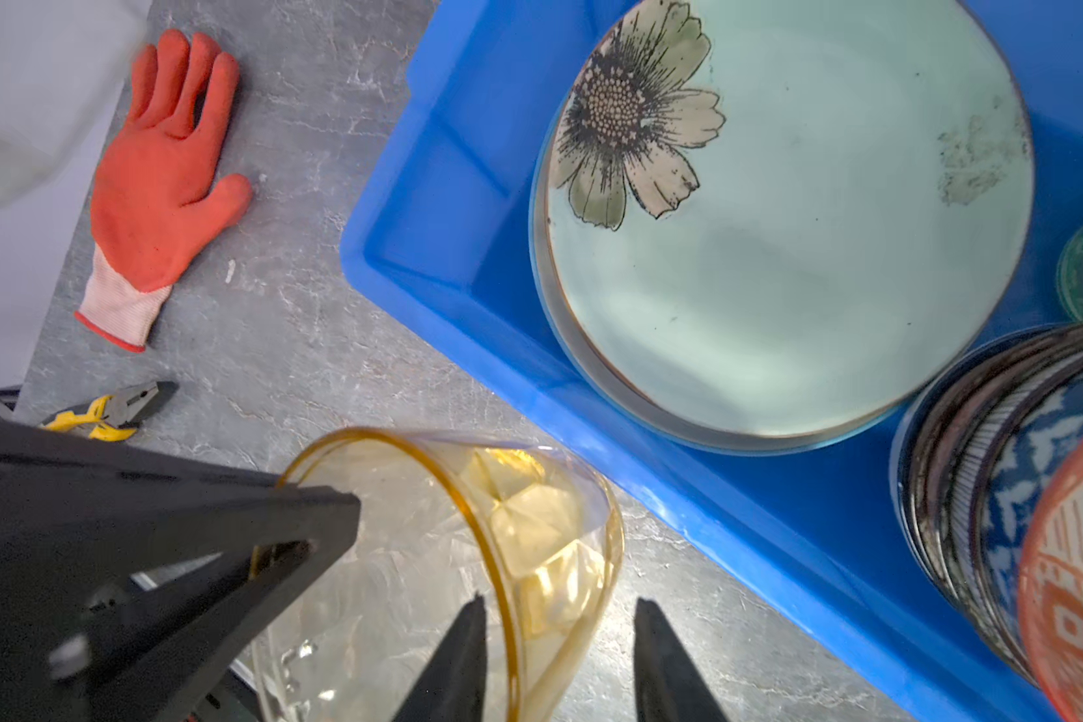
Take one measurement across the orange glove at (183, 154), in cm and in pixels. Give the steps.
Real span ≈ 22.0 cm
Edge pixels: (119, 345), (219, 49)
Span in pixels = sqrt((219 - 119)^2 + (345 - 49)^2) = 312 px
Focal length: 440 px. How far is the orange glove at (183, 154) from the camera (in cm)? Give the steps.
Depth = focal length * real span / span in pixels = 440 * 22.0 / 312 = 31.0 cm
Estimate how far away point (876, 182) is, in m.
0.195
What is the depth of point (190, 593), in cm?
10.6
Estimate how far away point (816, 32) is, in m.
0.194
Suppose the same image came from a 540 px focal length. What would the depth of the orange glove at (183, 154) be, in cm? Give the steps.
Depth = focal length * real span / span in pixels = 540 * 22.0 / 312 = 38.1 cm
